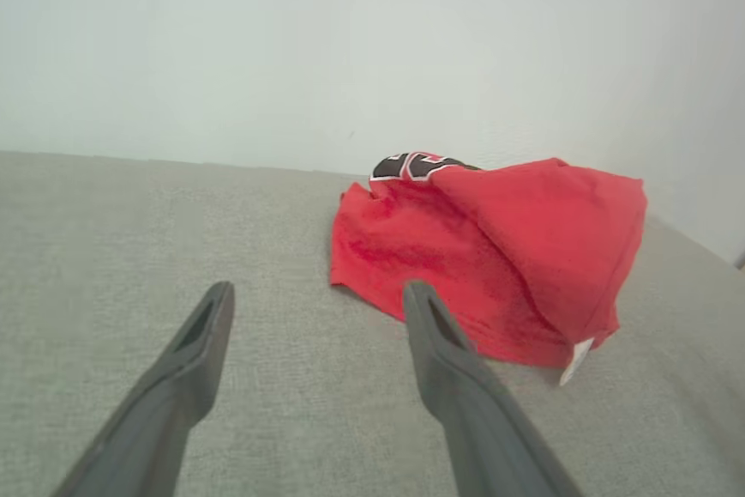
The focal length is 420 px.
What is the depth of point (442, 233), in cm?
28.4
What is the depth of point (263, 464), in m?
0.190
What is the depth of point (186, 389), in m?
0.079
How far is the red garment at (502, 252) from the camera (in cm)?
26.6
